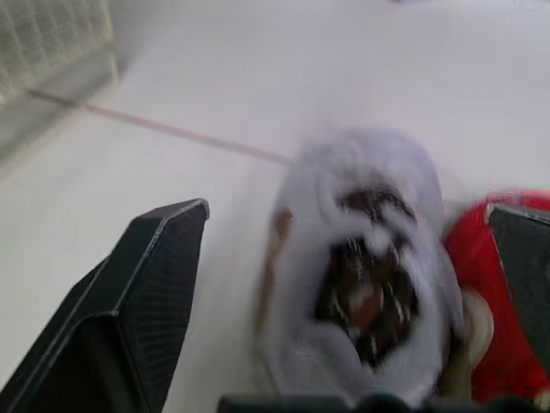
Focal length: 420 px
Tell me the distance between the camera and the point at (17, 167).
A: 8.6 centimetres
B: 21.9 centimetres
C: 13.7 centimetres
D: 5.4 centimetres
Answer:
B
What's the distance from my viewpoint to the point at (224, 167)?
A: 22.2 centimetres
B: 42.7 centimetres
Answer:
A
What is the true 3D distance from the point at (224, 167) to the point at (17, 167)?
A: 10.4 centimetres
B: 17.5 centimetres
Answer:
A
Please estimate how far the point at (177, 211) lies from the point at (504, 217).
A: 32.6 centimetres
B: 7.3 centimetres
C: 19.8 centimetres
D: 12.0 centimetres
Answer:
B
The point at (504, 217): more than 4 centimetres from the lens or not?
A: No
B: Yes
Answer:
B
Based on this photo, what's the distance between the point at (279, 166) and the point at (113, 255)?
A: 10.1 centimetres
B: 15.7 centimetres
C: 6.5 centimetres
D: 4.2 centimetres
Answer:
B
